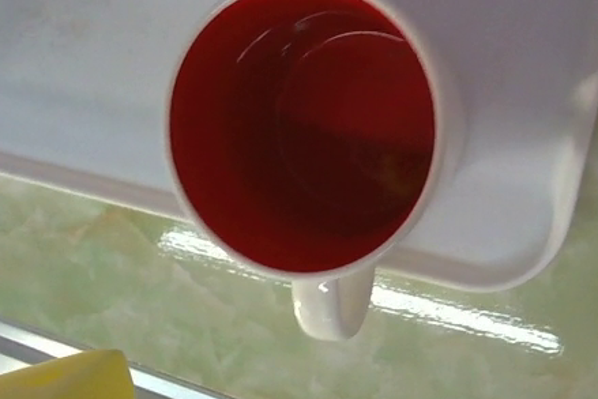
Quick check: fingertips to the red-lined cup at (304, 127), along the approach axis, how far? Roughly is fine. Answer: Still 14 centimeters.
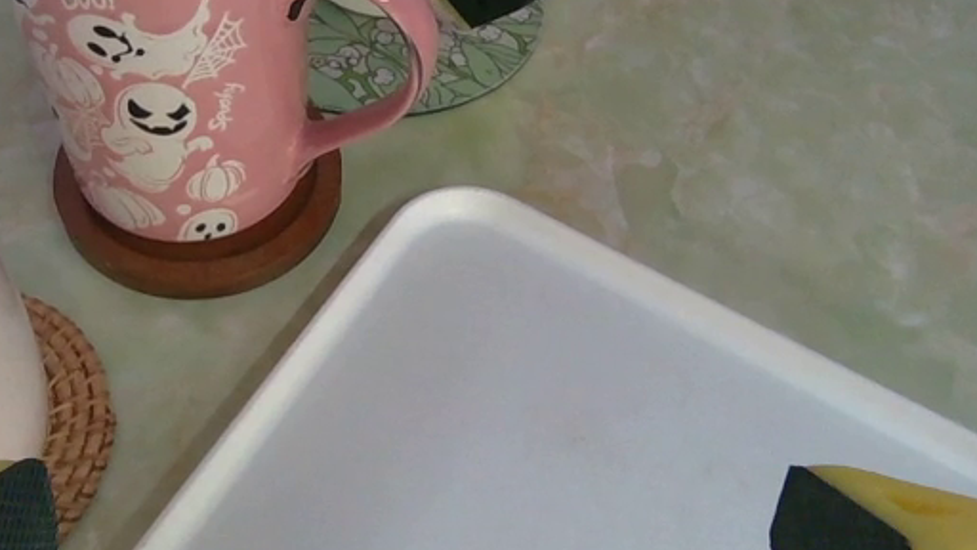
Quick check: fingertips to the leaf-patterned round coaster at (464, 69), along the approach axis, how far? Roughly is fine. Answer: Still 27 centimeters.
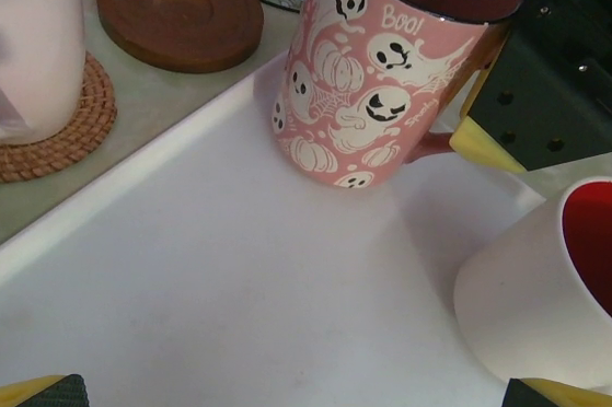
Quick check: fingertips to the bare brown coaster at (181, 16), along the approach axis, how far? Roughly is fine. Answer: Still 25 centimeters.
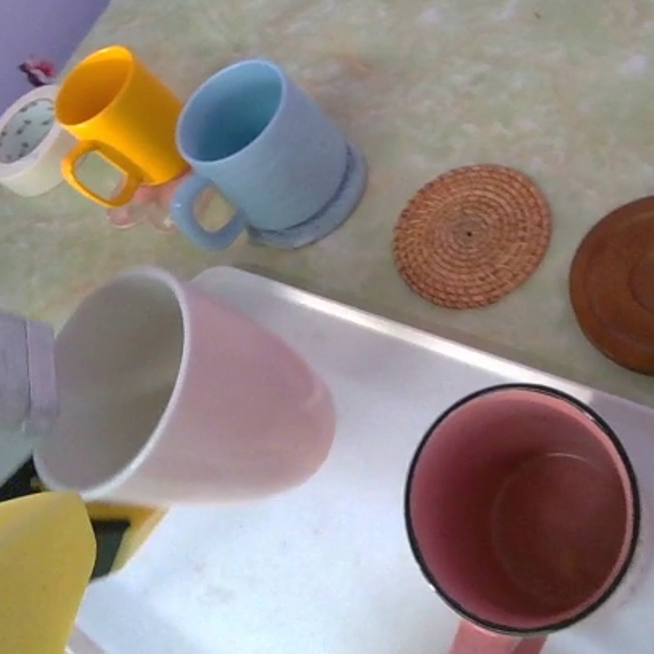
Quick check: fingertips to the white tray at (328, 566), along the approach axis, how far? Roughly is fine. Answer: Still 19 centimeters.
